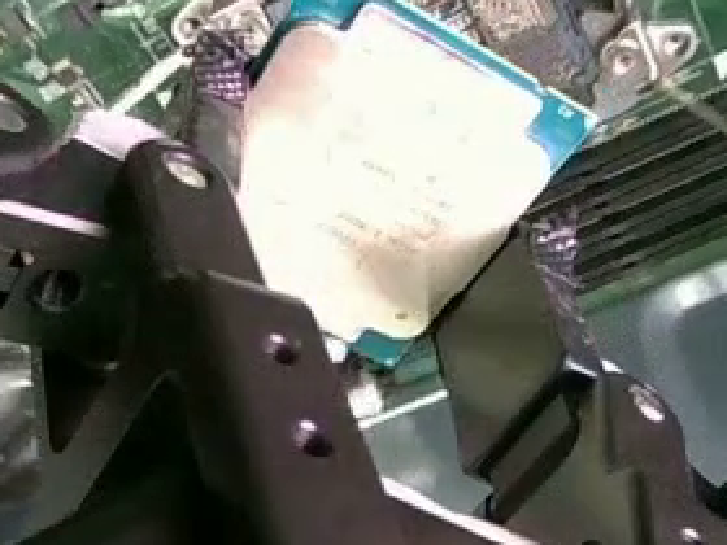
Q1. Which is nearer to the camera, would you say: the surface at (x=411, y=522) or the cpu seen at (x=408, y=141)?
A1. The surface at (x=411, y=522)

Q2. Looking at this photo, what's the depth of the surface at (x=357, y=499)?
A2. 7.5 cm

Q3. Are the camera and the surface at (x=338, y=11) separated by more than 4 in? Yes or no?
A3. Yes

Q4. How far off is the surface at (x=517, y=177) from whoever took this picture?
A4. 14.6 cm

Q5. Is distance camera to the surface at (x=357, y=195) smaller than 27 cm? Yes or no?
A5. Yes

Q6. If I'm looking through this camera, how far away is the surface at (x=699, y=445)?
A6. 23.6 cm

